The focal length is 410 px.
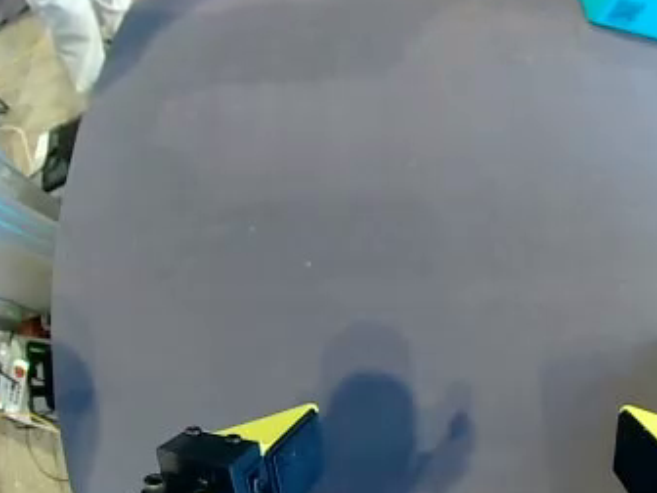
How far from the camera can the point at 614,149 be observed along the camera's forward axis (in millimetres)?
353

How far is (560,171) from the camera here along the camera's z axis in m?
0.354

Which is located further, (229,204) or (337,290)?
(229,204)

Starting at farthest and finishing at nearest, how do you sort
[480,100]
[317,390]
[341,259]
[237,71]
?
[237,71] → [480,100] → [341,259] → [317,390]

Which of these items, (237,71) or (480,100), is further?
(237,71)

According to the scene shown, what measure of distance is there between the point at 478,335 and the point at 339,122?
0.238m

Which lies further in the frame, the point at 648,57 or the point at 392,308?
the point at 648,57

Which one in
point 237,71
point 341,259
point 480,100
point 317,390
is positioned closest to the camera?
point 317,390

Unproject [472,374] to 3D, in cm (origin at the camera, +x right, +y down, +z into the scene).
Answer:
(11.7, 10.9, 31.9)

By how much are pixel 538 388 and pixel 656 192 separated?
0.835 ft

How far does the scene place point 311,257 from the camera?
14.19 inches

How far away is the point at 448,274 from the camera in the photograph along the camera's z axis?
0.342 meters

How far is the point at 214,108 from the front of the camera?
0.414 meters

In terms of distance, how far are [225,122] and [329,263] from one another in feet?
0.611

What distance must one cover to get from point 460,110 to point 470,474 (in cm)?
34.4

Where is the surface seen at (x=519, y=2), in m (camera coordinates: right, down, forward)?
(0.213, -0.317, 0.417)

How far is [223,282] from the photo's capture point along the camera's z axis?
36.4cm

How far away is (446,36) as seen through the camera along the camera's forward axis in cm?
40.9

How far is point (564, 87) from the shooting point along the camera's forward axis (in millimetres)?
378

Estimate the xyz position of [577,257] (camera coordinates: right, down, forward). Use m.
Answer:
(0.228, 0.009, 0.330)

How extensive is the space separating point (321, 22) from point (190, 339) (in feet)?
1.174

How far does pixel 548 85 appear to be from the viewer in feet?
1.249

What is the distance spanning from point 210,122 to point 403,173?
0.211 metres
